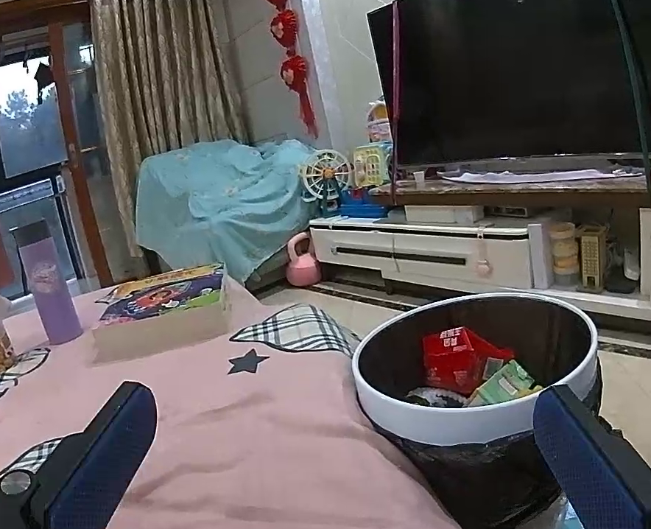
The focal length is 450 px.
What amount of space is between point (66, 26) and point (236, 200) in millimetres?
1867

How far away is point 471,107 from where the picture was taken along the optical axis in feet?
4.972

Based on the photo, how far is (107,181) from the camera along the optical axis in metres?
2.668

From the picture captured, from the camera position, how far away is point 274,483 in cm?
27.4

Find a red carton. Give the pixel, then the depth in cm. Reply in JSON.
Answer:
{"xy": [452, 355], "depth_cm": 39.2}

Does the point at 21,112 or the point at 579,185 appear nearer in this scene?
the point at 579,185

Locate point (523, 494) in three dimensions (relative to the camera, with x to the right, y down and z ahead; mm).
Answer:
(127, 150, 248)

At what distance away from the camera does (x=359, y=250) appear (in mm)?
1959

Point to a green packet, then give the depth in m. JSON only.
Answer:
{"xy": [502, 384], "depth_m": 0.362}

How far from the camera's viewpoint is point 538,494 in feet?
0.823

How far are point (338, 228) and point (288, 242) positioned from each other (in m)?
0.295

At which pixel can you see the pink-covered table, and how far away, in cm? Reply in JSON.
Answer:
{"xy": [259, 449], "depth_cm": 31.5}

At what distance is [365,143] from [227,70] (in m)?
1.360

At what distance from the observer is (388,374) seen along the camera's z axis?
1.317ft

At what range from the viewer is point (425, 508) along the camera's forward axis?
23.6cm

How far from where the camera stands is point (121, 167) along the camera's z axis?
2539 mm

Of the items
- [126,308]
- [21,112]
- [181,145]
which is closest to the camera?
[126,308]

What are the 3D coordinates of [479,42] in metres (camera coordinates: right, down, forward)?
(0.534, -0.774, 1.382)

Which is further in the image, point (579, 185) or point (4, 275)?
point (4, 275)

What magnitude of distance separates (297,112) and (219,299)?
7.113 ft
